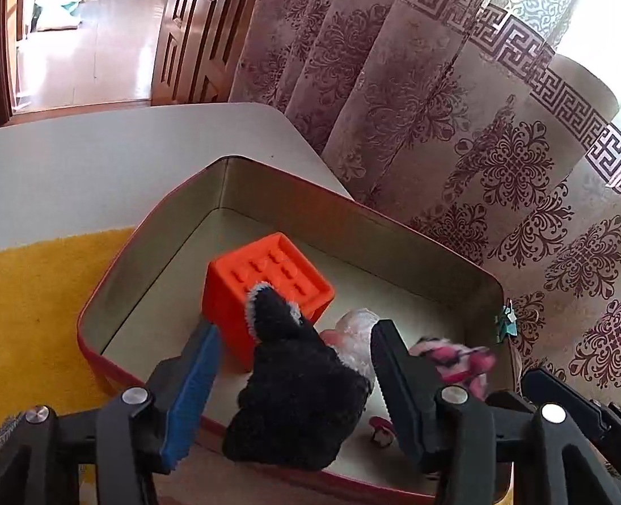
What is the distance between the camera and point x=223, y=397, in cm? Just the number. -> 18.9
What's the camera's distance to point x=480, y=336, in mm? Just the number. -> 250
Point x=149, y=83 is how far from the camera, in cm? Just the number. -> 163.6
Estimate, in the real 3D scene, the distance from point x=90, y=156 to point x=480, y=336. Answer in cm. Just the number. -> 38.1
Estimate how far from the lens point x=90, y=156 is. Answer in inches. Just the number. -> 10.8
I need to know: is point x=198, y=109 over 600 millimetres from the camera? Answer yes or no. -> no
